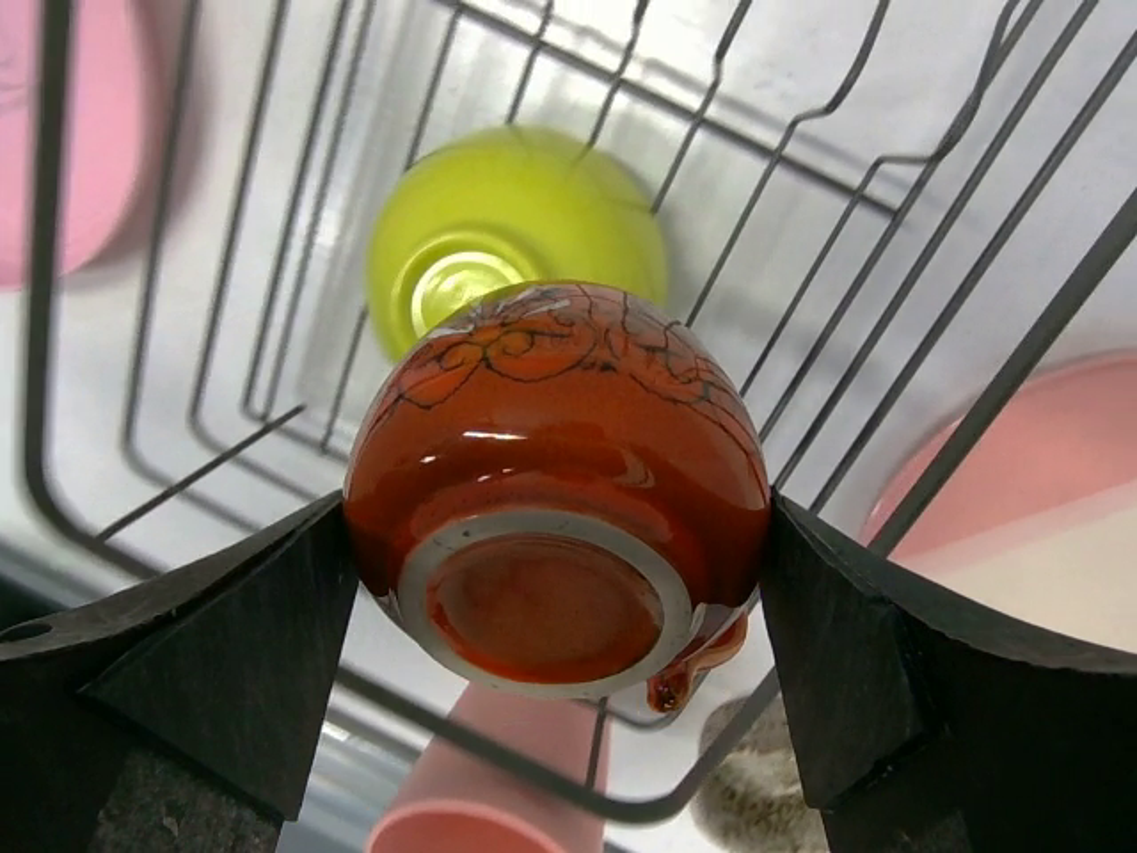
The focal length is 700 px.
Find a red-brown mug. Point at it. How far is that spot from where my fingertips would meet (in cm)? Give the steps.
Where the fingertips would meet: pixel (558, 510), depth ≈ 14.9 cm
Red-brown mug: pixel (558, 489), depth ≈ 10.6 cm
Ahead = object depth − fingertip depth = 10.6 − 14.9 = -4.3 cm
Right of the fingertips ≈ 0.2 cm
Down from the fingertips ≈ -0.8 cm
Total distance = √(ahead² + right² + down²) = √((-4.3)² + 0.2² + (-0.8)²) = 4.4 cm
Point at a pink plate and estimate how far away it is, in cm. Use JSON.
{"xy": [112, 75], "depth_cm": 28.0}
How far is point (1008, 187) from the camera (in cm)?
24.6
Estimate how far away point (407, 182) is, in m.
0.221
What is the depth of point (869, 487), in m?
0.295
